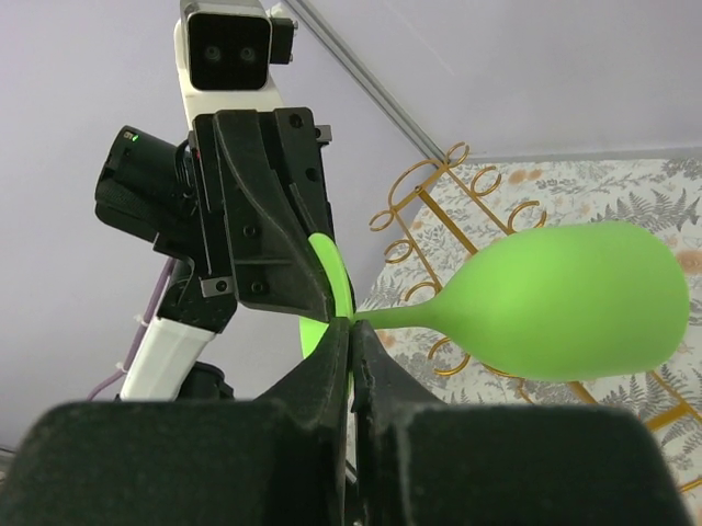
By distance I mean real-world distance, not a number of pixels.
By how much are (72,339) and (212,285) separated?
726mm

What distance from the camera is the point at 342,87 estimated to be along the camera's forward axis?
976 millimetres

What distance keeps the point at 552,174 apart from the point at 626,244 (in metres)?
0.709

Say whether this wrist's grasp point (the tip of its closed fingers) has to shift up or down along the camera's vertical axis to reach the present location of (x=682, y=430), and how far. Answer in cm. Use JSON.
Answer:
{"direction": "down", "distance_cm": 16.6}

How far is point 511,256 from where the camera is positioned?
192mm

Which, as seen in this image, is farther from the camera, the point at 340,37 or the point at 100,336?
the point at 340,37

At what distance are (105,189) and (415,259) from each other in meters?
0.767

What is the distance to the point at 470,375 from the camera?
71.7 centimetres

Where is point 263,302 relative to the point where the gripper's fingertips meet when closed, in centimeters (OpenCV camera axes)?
(-4.4, -0.1, 6.1)

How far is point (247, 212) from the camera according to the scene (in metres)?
0.218

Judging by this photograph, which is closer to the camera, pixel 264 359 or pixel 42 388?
pixel 42 388

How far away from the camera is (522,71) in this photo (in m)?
0.726

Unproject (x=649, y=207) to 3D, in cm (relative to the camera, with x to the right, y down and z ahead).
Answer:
(45.4, -9.3, 65.3)

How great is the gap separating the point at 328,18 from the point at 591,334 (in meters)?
0.904

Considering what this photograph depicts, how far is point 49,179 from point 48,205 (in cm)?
4.5

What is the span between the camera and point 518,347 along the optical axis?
182mm

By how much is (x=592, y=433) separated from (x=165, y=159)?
0.310m

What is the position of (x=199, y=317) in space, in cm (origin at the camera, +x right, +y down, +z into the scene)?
(-13.4, 4.3, 36.9)

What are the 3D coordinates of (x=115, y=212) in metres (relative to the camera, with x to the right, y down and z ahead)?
(-0.169, -0.039, 0.301)

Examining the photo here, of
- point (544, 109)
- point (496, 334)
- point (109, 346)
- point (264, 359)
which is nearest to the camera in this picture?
point (496, 334)

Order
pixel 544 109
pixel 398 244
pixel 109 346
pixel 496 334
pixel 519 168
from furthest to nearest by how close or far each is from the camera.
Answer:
pixel 398 244 > pixel 519 168 > pixel 109 346 > pixel 544 109 > pixel 496 334

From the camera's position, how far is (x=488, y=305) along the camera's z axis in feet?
0.606

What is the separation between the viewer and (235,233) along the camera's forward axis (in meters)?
0.215

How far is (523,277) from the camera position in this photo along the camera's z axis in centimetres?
18.4

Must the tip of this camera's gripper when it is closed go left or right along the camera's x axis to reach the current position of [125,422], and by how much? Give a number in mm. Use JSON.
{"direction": "left", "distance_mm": 17}

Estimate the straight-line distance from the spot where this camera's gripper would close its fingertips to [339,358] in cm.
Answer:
4.9

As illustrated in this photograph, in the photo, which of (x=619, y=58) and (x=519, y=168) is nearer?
(x=619, y=58)
